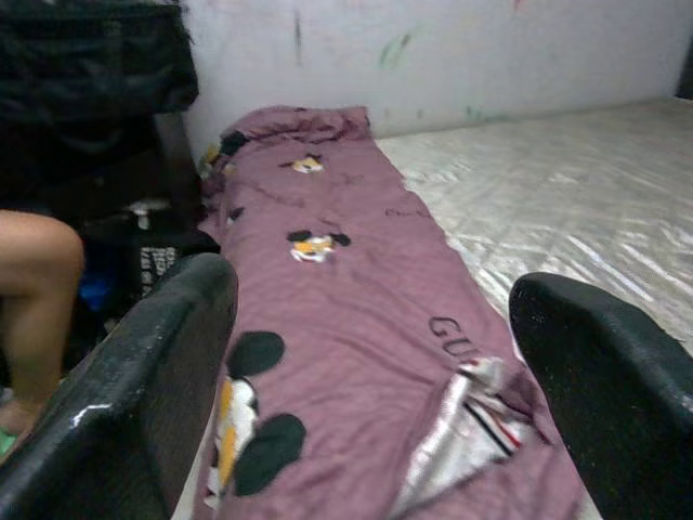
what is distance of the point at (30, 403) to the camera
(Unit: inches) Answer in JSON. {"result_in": 35.2}
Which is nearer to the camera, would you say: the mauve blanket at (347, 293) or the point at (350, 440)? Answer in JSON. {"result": "point at (350, 440)"}
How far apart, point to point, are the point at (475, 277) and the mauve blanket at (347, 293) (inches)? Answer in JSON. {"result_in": 9.5}
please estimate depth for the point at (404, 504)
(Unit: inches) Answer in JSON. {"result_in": 15.9}
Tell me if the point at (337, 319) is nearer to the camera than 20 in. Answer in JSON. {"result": false}
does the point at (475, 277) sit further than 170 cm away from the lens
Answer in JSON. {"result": false}
